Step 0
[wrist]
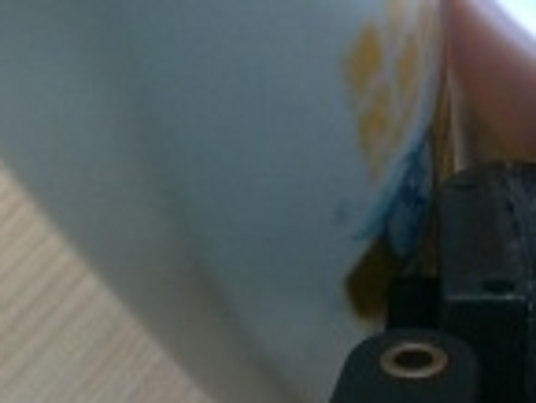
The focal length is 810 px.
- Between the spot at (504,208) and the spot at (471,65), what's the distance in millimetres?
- 25 mm.
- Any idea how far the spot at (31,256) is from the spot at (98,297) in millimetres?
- 19 mm.
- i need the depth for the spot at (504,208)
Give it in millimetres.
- 90 mm.
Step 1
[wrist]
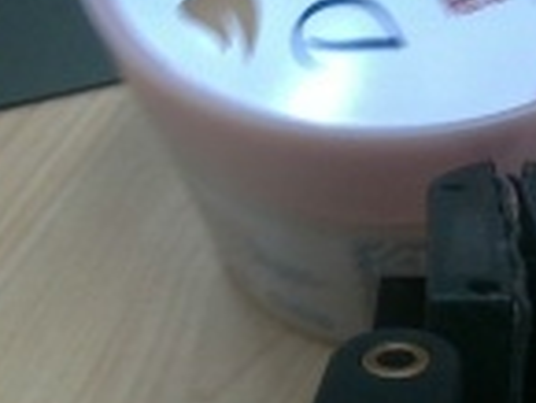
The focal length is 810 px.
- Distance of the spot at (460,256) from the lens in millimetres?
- 82 mm.
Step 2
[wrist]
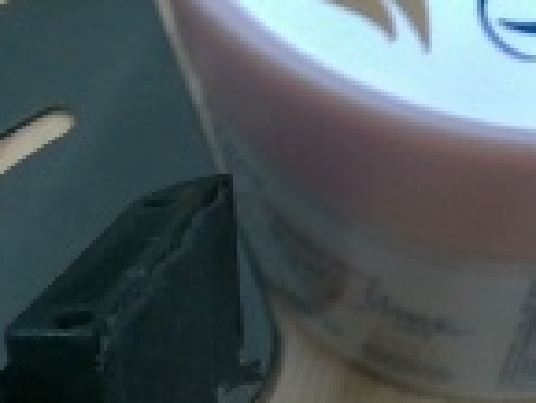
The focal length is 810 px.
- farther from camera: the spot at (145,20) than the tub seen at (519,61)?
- Yes.
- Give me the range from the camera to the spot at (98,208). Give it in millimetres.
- 152 mm.
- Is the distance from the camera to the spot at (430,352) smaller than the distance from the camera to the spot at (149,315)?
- No.
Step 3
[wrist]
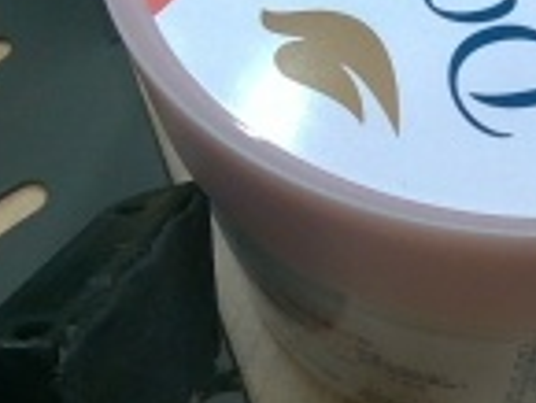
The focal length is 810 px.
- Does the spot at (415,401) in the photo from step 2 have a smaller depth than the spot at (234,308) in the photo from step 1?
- Yes.
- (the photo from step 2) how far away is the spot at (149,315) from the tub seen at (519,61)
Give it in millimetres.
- 43 mm.
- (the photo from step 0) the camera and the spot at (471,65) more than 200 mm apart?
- No.
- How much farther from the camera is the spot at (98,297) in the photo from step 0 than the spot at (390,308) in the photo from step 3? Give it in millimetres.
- 92 mm.
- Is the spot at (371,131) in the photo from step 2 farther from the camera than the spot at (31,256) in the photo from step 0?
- No.
